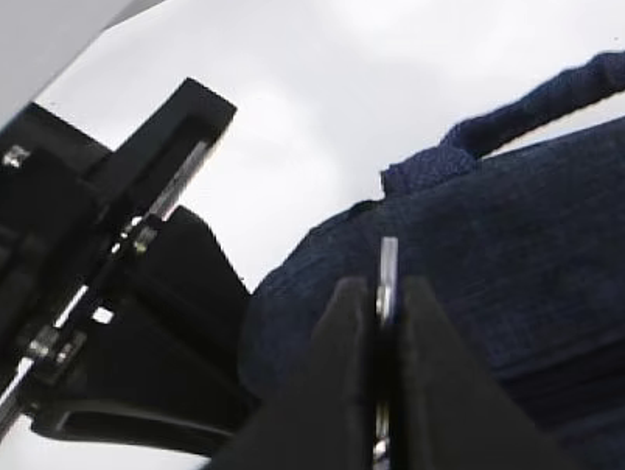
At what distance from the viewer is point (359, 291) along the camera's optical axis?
111 millimetres

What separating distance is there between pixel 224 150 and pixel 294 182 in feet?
0.237

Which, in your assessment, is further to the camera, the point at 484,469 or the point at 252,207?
the point at 252,207

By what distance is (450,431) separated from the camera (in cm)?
7.8

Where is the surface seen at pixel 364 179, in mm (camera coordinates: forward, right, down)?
(486, 33, -35)

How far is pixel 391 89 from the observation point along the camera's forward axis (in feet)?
1.767

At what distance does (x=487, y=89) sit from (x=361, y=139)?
0.094 m

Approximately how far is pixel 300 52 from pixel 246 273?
217 mm

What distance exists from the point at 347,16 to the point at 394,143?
0.556 ft

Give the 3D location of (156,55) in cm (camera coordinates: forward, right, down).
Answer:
(65.7, -13.3, -15.3)

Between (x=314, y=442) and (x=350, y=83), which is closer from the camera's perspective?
(x=314, y=442)

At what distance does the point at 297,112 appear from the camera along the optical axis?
21.71 inches

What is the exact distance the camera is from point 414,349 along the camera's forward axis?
0.094 m

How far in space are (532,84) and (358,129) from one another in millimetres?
123

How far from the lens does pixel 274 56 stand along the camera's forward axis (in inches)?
23.94

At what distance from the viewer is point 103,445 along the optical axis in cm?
42.0

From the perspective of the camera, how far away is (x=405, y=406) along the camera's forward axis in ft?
0.281

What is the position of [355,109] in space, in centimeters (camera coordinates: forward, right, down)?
(53.6, 3.0, -8.9)

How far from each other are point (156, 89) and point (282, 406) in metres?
0.569

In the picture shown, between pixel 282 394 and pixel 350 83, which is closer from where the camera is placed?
pixel 282 394

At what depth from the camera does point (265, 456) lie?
7.5 centimetres
